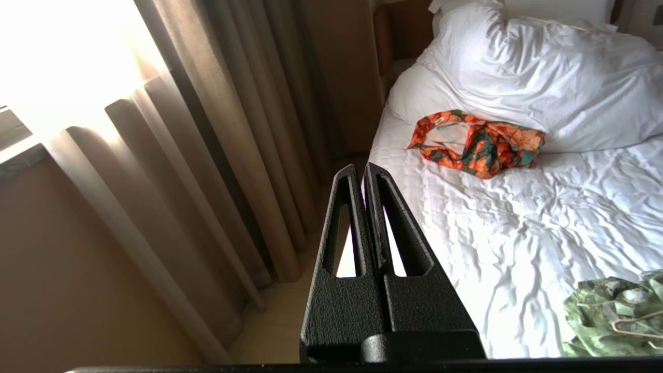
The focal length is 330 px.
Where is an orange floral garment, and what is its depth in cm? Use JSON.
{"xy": [503, 144], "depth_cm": 105.9}
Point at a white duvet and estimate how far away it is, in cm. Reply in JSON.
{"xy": [542, 228], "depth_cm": 85.9}
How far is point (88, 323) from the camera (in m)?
0.716
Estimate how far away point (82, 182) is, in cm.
58.3
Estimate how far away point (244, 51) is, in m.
1.118
